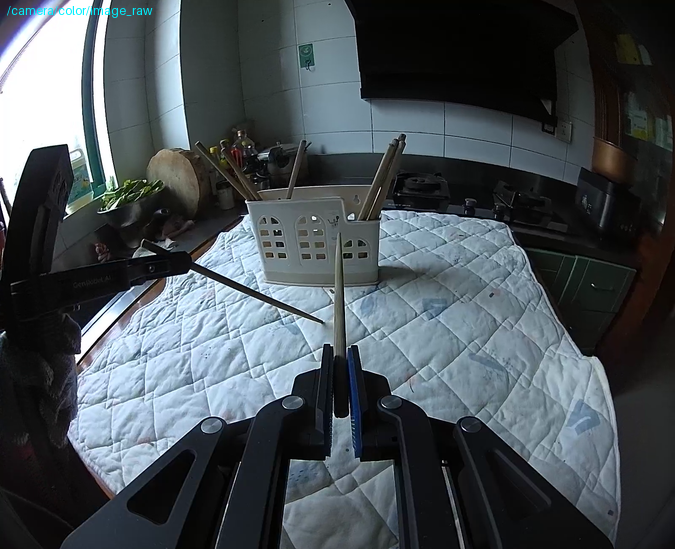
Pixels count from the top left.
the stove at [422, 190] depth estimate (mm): 850
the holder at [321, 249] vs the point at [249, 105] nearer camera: holder at [321, 249]
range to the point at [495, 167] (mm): 932
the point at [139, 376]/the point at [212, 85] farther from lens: point at [212, 85]
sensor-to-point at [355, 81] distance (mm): 895
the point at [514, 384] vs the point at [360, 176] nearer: point at [514, 384]
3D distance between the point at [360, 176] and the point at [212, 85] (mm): 848
